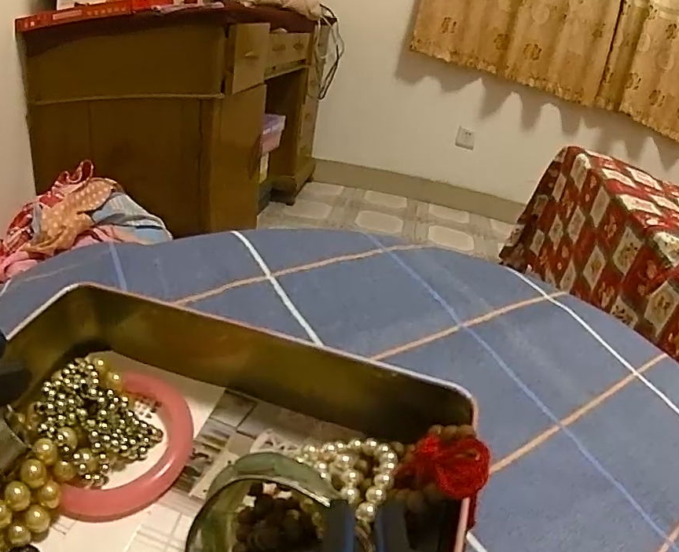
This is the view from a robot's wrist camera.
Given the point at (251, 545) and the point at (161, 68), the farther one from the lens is the point at (161, 68).
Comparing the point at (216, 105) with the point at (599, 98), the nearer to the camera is the point at (216, 105).
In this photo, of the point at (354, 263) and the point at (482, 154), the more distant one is the point at (482, 154).
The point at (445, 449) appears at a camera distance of 14.4 centimetres.
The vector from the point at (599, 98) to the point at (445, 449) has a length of 219.6 centimetres.
